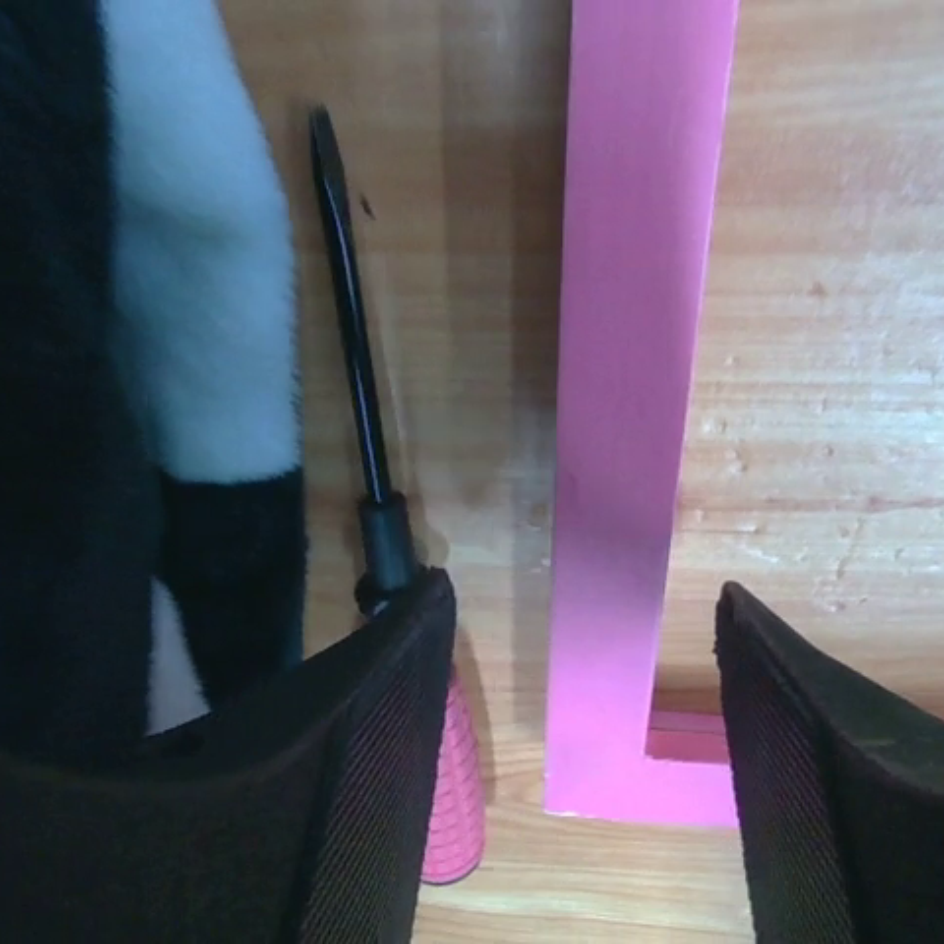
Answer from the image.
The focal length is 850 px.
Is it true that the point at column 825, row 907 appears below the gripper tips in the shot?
yes

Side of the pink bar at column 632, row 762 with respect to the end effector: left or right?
right

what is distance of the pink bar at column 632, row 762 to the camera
around 17.4 centimeters

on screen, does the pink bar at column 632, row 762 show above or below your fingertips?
below

